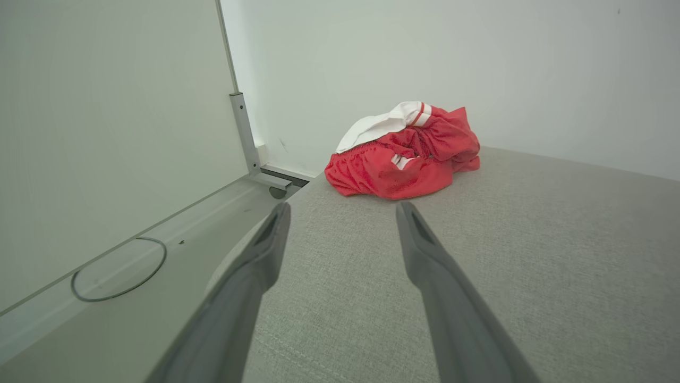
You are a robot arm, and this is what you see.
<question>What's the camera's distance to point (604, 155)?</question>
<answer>21.7 in</answer>
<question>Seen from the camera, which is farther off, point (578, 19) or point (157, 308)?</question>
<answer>Point (157, 308)</answer>
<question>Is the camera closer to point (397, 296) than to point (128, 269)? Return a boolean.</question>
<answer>True</answer>
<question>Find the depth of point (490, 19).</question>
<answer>21.5 in</answer>
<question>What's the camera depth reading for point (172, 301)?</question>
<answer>28.4 in</answer>
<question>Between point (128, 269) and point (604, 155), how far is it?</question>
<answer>53.1 in</answer>
